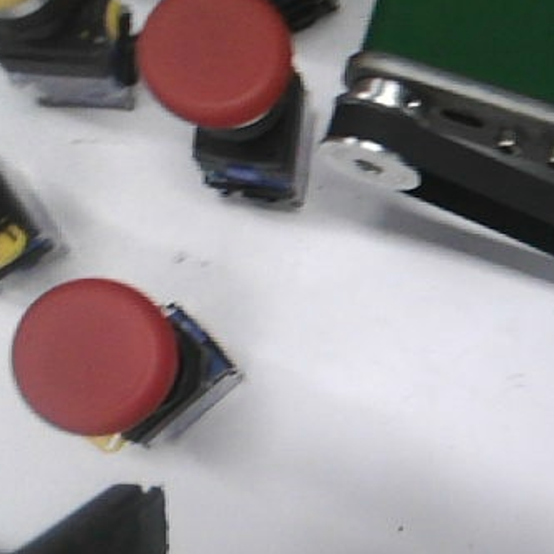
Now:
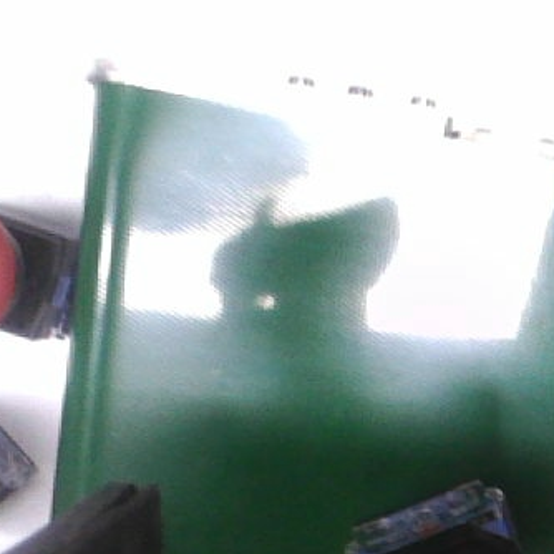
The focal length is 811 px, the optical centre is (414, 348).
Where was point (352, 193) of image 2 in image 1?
out of view
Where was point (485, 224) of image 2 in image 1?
out of view
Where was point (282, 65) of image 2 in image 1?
out of view
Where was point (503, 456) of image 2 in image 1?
out of view
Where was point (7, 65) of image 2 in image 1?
out of view
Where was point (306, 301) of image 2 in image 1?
out of view
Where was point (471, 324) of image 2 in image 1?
out of view
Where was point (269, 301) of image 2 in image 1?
out of view
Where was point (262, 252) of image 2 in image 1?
out of view
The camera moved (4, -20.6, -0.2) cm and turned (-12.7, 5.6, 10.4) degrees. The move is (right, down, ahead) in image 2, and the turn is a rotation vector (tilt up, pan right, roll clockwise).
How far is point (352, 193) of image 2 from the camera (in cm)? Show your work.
Same point in image 1: out of view, so can't triangulate
Depth by eye ≈ 18.3 cm
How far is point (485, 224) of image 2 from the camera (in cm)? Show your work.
Same point in image 1: out of view, so can't triangulate
Depth by eye ≈ 18.7 cm
